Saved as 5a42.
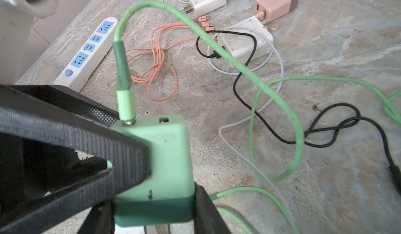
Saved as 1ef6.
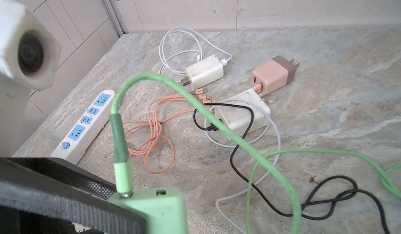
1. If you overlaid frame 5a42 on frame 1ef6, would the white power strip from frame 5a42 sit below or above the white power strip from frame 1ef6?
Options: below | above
above
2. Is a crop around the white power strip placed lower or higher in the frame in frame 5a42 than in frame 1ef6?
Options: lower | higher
higher
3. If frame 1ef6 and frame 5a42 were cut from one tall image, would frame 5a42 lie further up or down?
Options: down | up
down
